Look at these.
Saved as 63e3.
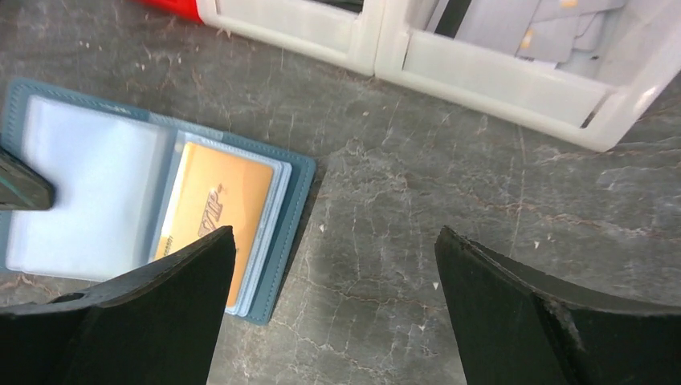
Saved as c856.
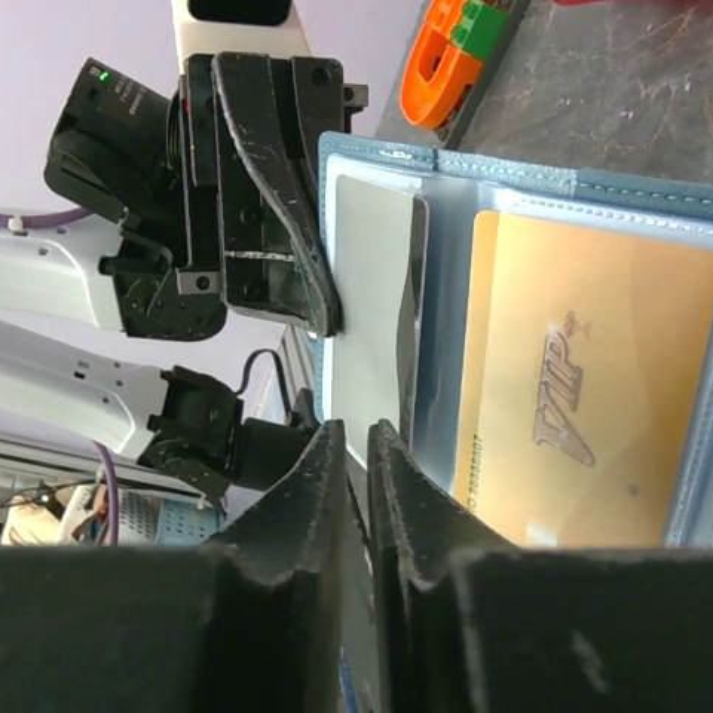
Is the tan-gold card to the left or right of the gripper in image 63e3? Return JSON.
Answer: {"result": "left"}
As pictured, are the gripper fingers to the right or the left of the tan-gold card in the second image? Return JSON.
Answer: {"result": "left"}
